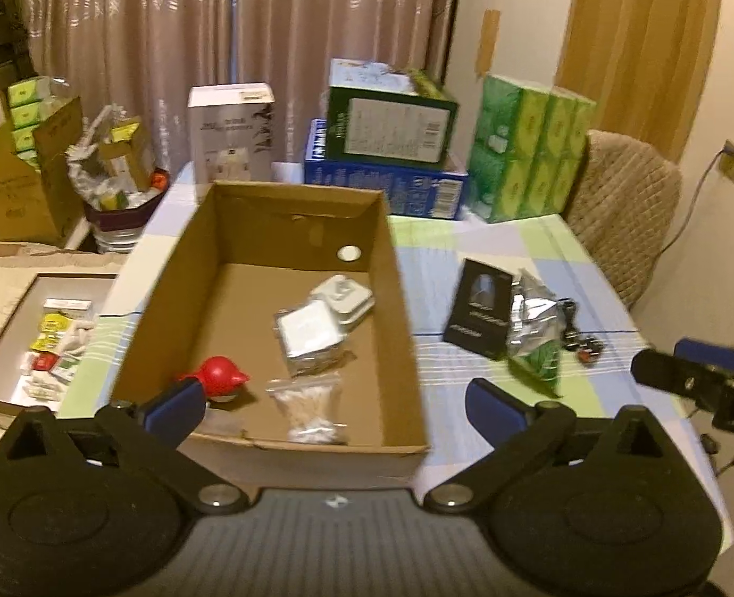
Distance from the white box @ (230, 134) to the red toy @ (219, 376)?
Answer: 39.9 centimetres.
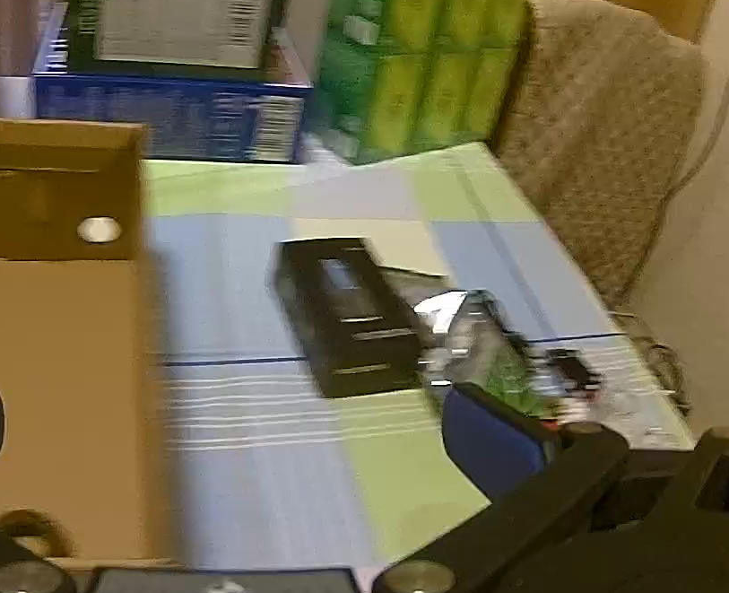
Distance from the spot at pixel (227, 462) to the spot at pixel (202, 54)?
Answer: 38.1 centimetres.
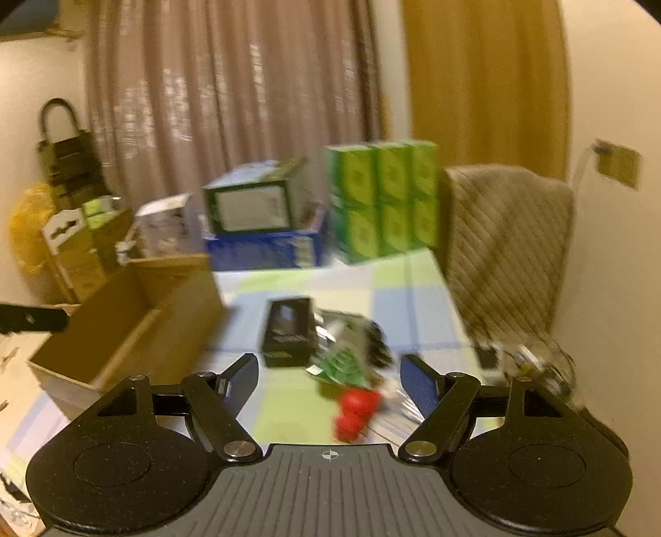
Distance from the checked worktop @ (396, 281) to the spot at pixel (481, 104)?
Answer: 52.8 centimetres.
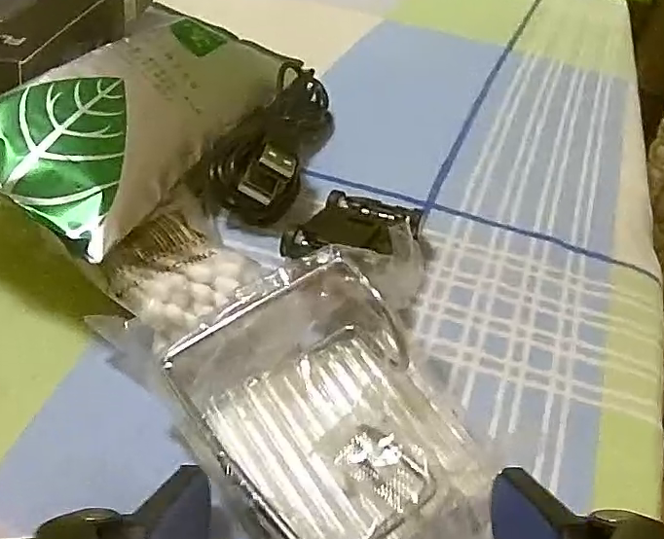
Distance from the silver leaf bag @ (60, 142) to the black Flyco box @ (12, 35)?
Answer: 9.5 centimetres.
